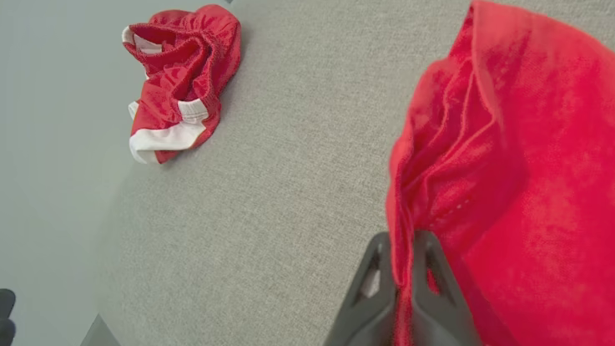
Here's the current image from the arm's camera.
Prompt: Which is at less depth: the surface at (424, 30) or the surface at (168, 137)?
Response: surface at (424, 30)

Prompt: how far apart the surface at (346, 84) and the surface at (294, 265)
(in cm) Digits only.
Response: 14.0

Prompt: which is deeper the surface at (346, 84) or the surface at (65, 216)
Response: surface at (65, 216)

Prompt: what's the real distance the surface at (424, 30) to the surface at (65, 216)
(in cm) Digits only.
Response: 82.3

Prompt: the surface at (194, 277) vs the surface at (294, 265), which is further away
Response: surface at (194, 277)

Prompt: the camera and the surface at (274, 328) less than 65cm apart? (yes/no)
Response: yes

